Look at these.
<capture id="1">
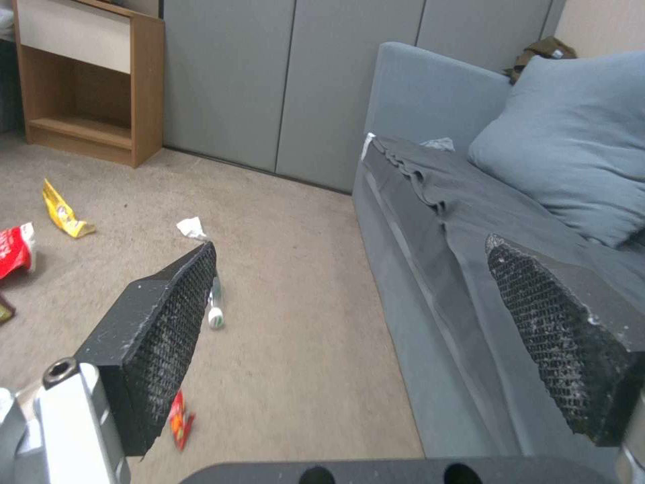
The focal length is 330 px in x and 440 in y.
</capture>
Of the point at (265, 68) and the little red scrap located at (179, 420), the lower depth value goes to the little red scrap located at (179, 420).
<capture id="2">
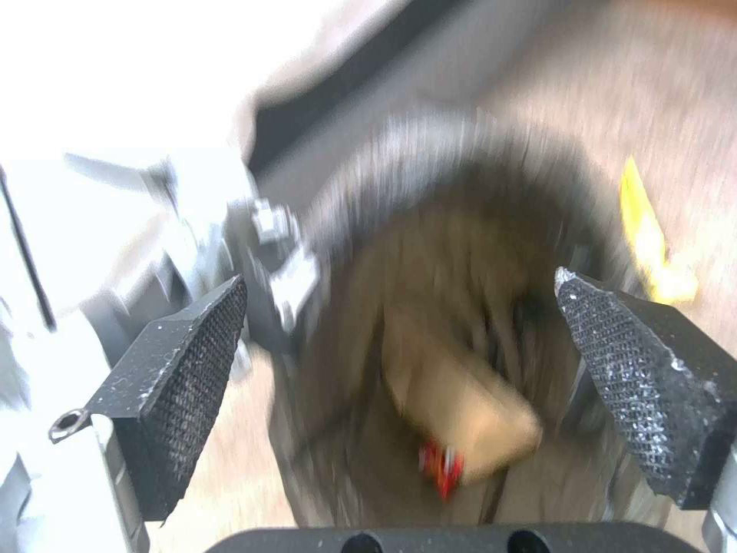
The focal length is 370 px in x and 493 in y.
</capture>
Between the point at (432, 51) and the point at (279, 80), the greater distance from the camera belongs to the point at (432, 51).
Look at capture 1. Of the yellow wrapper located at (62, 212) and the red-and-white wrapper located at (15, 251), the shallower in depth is the red-and-white wrapper.
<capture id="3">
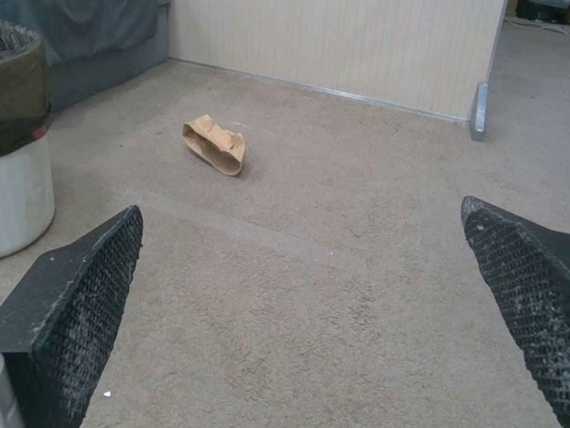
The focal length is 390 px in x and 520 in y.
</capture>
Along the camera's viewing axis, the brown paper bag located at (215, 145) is 948 millimetres out.
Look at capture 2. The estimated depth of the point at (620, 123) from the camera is 637 millimetres.
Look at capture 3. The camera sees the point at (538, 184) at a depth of 1056 millimetres.
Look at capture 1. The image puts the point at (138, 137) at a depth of 1151 millimetres.
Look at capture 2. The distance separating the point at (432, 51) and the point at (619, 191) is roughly 367 millimetres.
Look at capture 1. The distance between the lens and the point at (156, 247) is 791 millimetres.
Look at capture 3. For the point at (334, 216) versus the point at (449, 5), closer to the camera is the point at (334, 216).
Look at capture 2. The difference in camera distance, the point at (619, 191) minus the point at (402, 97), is -113 millimetres.
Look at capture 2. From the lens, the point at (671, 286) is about 478 millimetres away.
